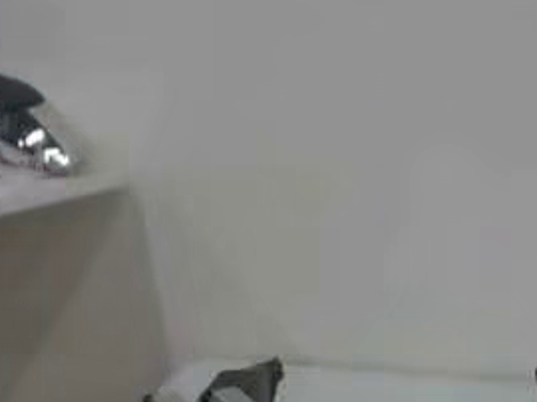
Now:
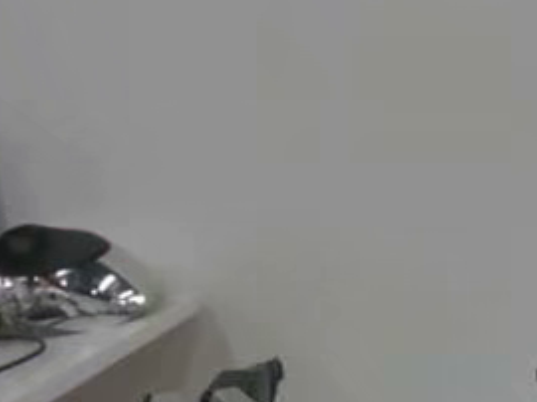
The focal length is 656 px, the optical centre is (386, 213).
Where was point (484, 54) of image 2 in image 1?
[453, 0]
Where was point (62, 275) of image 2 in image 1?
out of view
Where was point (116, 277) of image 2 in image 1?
[44, 133]
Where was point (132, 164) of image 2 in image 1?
[83, 25]
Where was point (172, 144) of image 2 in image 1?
[128, 14]
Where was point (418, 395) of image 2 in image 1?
[318, 311]
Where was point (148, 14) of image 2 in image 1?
out of view
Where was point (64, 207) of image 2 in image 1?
[5, 53]
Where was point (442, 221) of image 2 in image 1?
[377, 151]
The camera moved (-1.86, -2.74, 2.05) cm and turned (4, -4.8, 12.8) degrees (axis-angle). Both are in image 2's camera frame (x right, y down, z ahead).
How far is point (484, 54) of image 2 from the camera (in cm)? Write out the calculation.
In image 1: (453, 0)
Lens distortion: small
With the camera's turn undone = (453, 0) rotated by (-4, 4.8, -12.8) degrees = (463, 32)
Parallax in y = 32 − 54 = -22 px
Pixels from centre = 32 − 213 = -181 px
Depth = (focal length × move down − pixels from centre × move ahead) / parallax = (656 × (-2.74) − (-181) × 2.05) / (-22) = (-1797.44 − (-371.05)) / (-22) = -1426.39 / (-22) = 64.8 cm
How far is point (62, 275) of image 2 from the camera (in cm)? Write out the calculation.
In image 1: out of view, so can't triangulate
Depth ≈ 65.4 cm
